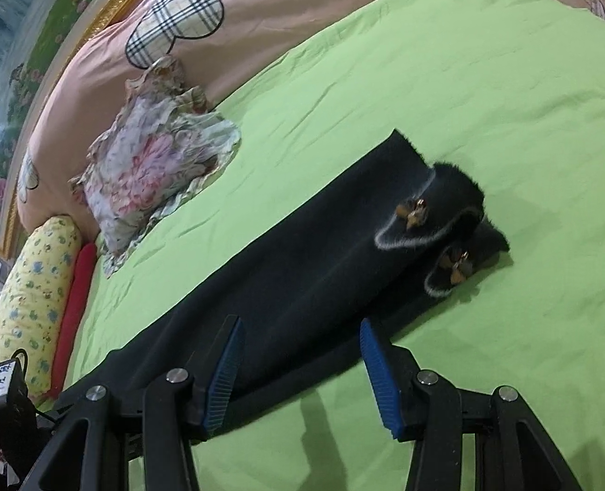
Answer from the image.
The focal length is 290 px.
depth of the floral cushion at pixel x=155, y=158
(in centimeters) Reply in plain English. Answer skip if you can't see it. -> The distance between the camera and the floral cushion at pixel x=155, y=158 comes out to 44.9cm.
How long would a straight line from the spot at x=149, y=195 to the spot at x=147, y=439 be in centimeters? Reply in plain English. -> The distance separating the spot at x=149, y=195 and the spot at x=147, y=439 is roughly 50.9cm.
